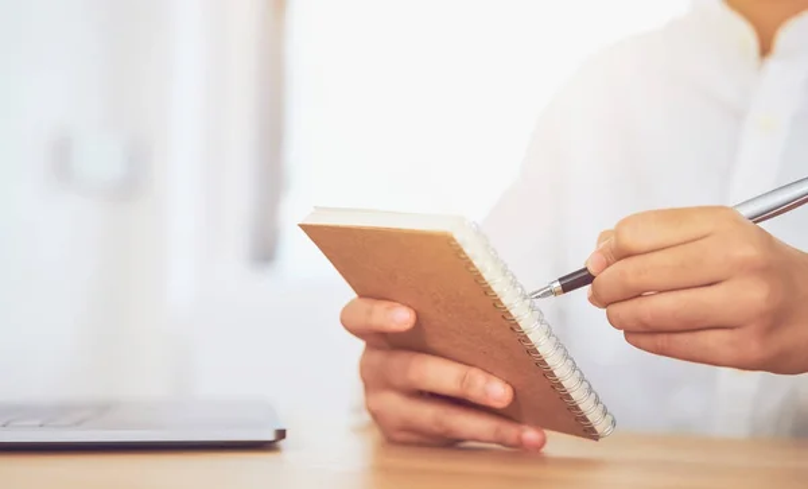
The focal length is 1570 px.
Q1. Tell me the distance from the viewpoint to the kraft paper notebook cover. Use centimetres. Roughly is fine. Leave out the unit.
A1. 72

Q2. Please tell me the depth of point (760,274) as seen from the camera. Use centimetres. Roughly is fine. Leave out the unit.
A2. 72

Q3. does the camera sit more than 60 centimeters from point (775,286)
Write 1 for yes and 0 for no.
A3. 1

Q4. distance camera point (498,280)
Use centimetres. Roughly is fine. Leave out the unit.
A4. 69

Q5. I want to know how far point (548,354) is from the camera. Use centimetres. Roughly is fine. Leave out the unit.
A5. 72

